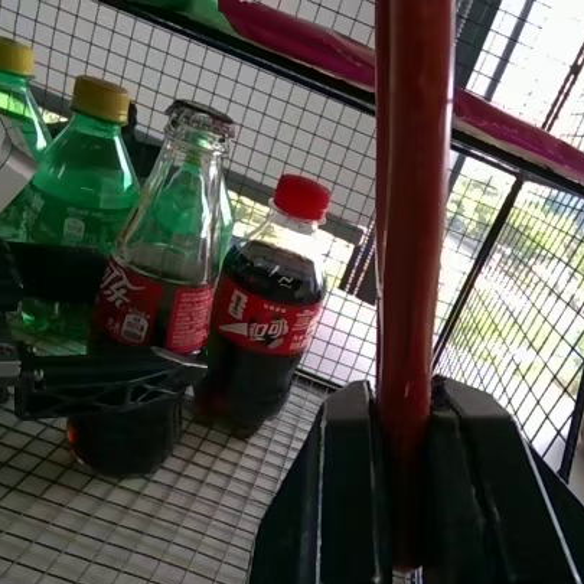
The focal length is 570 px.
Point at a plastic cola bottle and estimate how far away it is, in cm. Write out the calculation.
Position in the image: (263, 310)
Opposite edges: (227, 424), (308, 179)
Size in pixels = sqrt((308 - 227)^2 + (424 - 179)^2) = 258 px
Actual size: about 14.6 cm
Depth = focal length * actual size / size in pixels = 570 * 14.6 / 258 = 32.3 cm
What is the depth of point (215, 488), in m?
0.298
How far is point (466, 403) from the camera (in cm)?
7.9
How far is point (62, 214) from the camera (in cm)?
31.4
